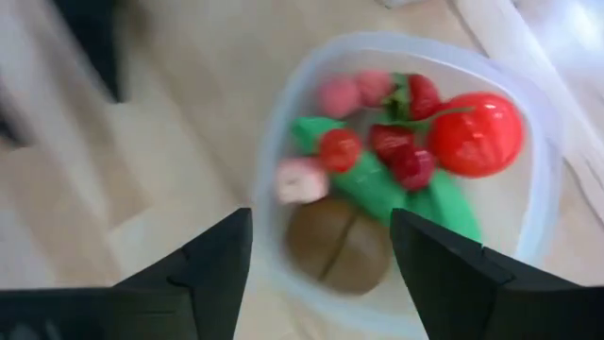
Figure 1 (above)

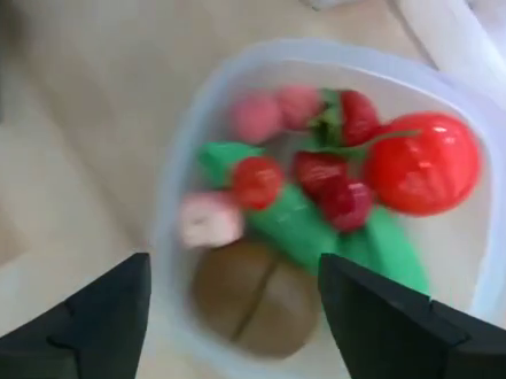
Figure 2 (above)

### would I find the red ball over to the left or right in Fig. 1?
right

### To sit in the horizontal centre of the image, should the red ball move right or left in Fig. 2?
left

